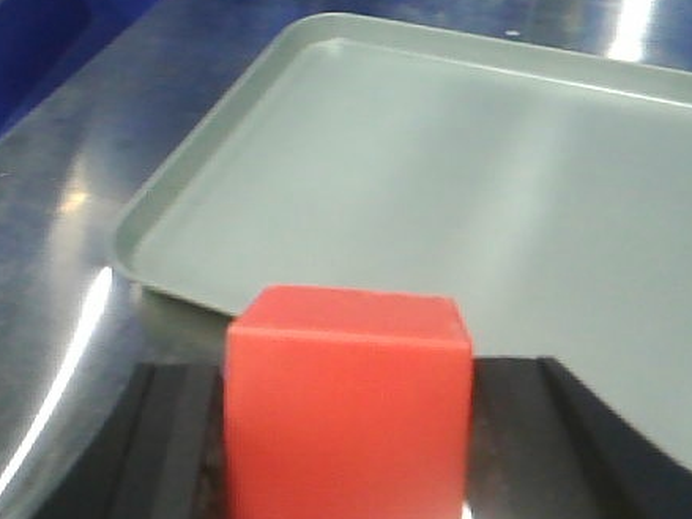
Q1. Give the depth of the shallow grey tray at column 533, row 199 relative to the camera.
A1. Roughly 15.1 in.

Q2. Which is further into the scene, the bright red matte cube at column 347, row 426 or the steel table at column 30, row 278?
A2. The steel table.

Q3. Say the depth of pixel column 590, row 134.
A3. Roughly 16.1 in.

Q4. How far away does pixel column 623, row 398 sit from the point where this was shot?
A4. Roughly 12.3 in.

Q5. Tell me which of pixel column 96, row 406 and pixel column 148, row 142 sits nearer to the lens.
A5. Pixel column 96, row 406.

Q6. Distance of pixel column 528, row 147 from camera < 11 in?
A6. No.

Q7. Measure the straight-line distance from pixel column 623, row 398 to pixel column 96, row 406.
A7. Roughly 8.4 in.

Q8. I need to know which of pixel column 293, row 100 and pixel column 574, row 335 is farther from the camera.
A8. Pixel column 293, row 100.

